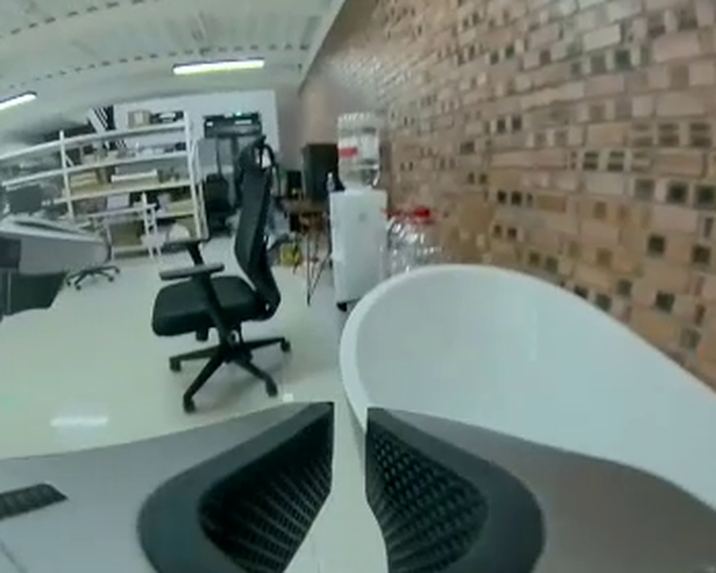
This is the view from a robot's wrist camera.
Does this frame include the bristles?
no
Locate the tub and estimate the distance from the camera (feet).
x=566, y=374, 2.4 ft
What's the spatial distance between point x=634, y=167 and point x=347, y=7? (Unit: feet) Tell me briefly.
Around 8.6 ft.
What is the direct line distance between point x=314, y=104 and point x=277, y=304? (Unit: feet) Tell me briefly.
10.6 ft or so.
